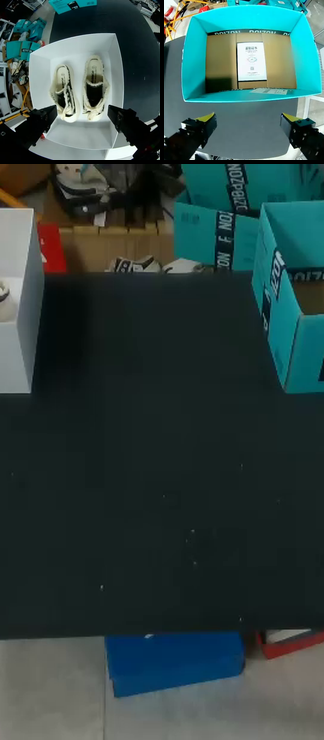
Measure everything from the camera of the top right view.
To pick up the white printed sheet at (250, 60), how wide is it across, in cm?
11.3 centimetres.
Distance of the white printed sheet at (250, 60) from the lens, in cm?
34.6 centimetres.
